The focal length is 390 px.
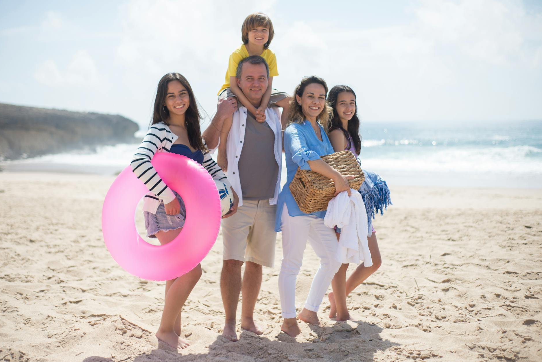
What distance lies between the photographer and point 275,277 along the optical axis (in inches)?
170

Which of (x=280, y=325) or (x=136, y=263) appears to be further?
(x=280, y=325)

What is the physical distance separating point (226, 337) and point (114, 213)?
1190 millimetres

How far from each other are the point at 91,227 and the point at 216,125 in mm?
4003

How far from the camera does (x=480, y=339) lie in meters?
2.71

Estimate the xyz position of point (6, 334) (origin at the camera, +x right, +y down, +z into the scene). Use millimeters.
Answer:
(-1786, 1036, 2656)

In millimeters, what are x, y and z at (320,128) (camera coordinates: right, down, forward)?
(383, -401, 3025)

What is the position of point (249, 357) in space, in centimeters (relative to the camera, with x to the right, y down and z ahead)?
(-14, 112, 250)

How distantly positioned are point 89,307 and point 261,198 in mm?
1738

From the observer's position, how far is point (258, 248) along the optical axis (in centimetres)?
304

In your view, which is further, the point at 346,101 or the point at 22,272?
the point at 22,272

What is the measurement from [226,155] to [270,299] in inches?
61.3

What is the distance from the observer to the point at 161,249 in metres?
2.41

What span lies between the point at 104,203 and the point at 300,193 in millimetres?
1313

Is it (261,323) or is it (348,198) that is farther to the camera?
(261,323)

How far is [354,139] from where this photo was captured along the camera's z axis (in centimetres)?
329

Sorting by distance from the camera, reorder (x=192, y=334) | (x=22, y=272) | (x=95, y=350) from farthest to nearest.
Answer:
(x=22, y=272) > (x=192, y=334) > (x=95, y=350)

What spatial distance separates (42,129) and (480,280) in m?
27.1

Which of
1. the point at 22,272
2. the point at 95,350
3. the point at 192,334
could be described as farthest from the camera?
the point at 22,272

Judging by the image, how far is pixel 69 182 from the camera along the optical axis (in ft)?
38.6

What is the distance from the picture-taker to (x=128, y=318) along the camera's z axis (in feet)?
9.74

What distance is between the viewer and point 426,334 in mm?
2857

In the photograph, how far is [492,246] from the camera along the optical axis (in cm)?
455
